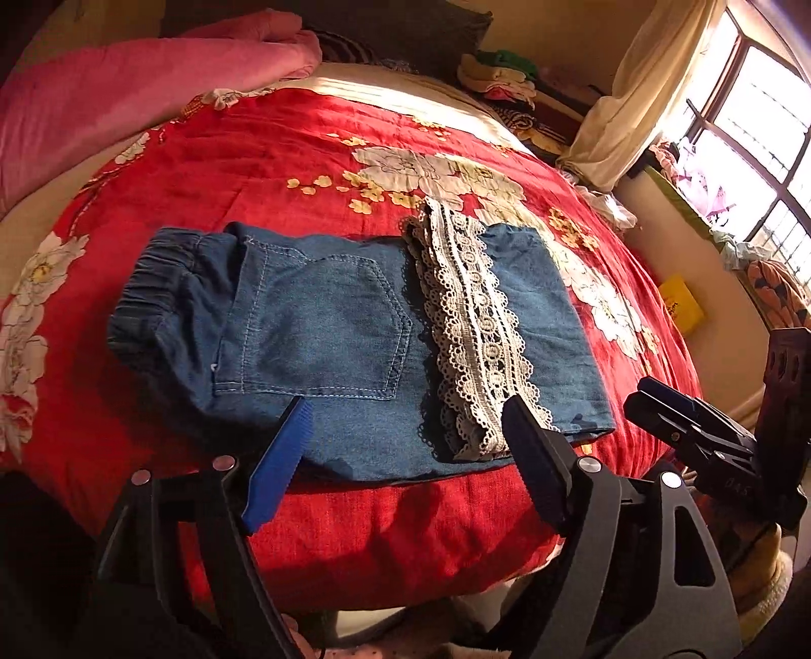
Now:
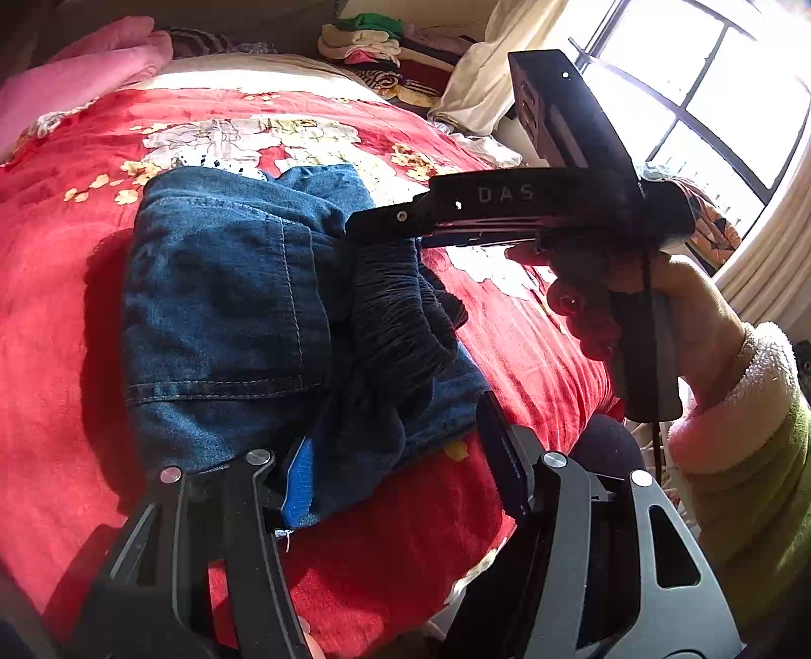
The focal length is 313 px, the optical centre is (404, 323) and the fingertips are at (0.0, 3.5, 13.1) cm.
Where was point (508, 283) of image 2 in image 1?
[625, 345]
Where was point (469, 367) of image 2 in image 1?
[603, 396]
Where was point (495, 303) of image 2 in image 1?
[618, 358]
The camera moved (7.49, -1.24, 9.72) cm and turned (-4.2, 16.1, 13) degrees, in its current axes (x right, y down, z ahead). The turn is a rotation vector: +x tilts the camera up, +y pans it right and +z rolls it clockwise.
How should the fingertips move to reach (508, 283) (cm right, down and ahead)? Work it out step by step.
Match in image 1: (625, 345)
Lens distortion: too large to triangulate
Estimated depth ≈ 27.5 cm
Right of the camera ≈ 9.5 cm
Down from the camera ≈ -3.7 cm
From the fingertips = (right, down, depth) - fingertips = (9.5, -3.7, 27.5) - (0.0, 3.5, 13.1) = (9.5, -7.2, 14.4) cm
Is that point where the fingertips would close? no
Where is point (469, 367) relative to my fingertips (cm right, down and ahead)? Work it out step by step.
Match in image 1: (603, 396)
Lens distortion: too large to triangulate
Estimated depth ≈ 17.0 cm
Right of the camera = (x - centre x) · depth / focal length = (469 - 404) · 17.0 / 313 = 3.5 cm
Down from the camera = (y - centre y) · depth / focal length = (367 - 323) · 17.0 / 313 = 2.4 cm
From the fingertips = (right, down, depth) - fingertips = (3.5, 2.4, 17.0) - (0.0, 3.5, 13.1) = (3.5, -1.1, 3.9) cm
Is that point where the fingertips would close? no
